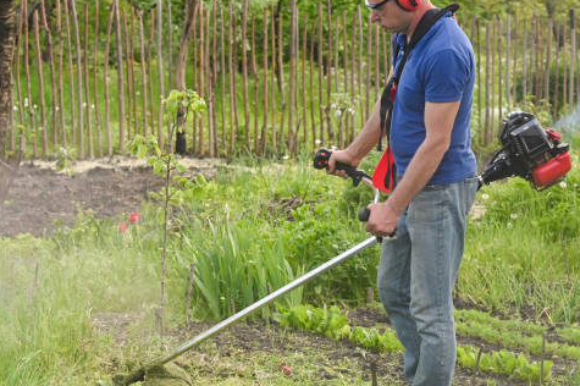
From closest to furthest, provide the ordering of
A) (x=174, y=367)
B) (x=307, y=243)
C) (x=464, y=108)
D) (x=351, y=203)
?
(x=464, y=108)
(x=174, y=367)
(x=307, y=243)
(x=351, y=203)

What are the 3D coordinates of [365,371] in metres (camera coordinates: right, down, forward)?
(0.36, 0.86, 3.90)

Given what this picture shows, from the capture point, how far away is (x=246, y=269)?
15.3ft

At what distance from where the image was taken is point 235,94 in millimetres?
9513

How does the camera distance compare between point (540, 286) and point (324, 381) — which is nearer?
point (324, 381)

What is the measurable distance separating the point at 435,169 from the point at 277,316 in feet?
6.28

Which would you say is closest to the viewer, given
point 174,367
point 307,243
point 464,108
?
point 464,108

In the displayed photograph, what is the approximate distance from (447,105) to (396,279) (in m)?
0.82

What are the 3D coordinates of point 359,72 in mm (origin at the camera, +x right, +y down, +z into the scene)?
(873, -1509, 10165)

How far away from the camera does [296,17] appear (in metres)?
9.60

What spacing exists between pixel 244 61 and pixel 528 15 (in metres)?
16.0

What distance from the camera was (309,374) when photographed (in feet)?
12.6

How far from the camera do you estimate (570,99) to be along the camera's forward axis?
1124 centimetres

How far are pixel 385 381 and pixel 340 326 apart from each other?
22.4 inches

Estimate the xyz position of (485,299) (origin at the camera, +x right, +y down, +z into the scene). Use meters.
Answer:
(1.21, 0.66, 5.03)

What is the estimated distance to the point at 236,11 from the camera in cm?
1431

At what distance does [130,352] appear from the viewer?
383 centimetres

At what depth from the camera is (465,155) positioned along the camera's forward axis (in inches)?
116

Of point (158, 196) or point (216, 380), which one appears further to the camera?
point (158, 196)

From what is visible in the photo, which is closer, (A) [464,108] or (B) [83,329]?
(A) [464,108]

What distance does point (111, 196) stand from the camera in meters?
7.25

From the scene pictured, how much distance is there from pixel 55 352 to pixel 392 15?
2048 millimetres

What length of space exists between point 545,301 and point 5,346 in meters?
3.10
